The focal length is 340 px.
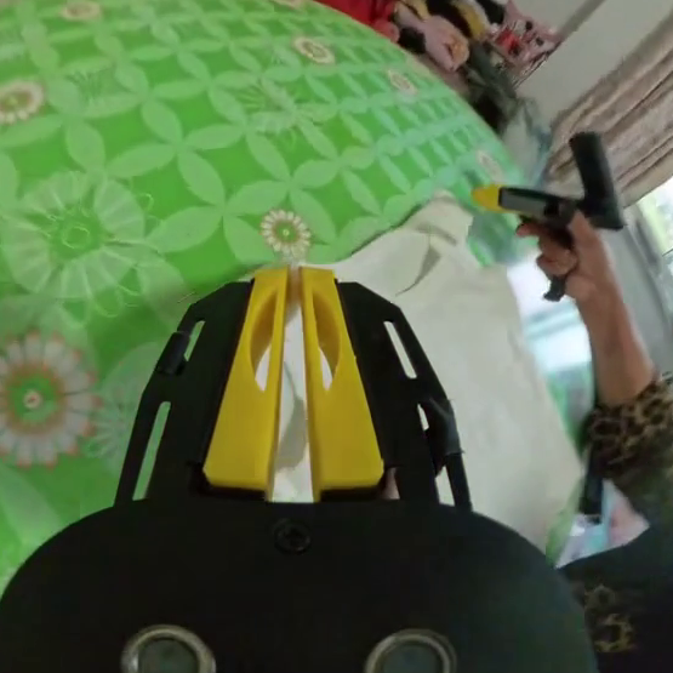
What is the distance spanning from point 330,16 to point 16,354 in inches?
29.30

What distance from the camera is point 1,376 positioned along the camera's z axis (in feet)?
0.472

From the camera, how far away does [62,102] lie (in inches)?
7.47

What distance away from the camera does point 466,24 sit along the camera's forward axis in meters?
1.019

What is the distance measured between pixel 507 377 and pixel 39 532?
1.501ft

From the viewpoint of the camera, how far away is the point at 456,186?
466 millimetres

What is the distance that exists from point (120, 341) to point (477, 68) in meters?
1.724

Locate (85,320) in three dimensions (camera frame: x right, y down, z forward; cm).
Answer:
(-16.1, -0.4, 18.2)

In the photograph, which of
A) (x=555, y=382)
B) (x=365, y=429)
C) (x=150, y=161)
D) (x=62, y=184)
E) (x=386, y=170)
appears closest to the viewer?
(x=365, y=429)

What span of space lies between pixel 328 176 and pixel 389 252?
10.3 cm

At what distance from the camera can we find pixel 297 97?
343mm

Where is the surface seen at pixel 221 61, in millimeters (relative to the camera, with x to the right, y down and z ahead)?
(-127, -322, 298)

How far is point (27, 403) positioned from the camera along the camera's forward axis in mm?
151

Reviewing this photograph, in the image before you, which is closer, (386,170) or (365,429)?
(365,429)

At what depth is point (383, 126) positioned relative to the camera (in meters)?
0.415

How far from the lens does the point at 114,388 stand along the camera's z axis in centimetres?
18.4

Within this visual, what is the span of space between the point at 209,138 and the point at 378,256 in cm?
20.0

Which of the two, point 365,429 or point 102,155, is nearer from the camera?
point 365,429

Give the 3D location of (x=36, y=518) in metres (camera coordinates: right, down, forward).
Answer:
(-0.169, 0.121, 0.139)

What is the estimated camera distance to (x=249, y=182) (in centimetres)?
27.5

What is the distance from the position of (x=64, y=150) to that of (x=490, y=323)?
48.0 centimetres

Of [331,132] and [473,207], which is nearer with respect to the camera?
[331,132]

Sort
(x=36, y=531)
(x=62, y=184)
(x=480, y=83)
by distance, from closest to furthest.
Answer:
1. (x=36, y=531)
2. (x=62, y=184)
3. (x=480, y=83)
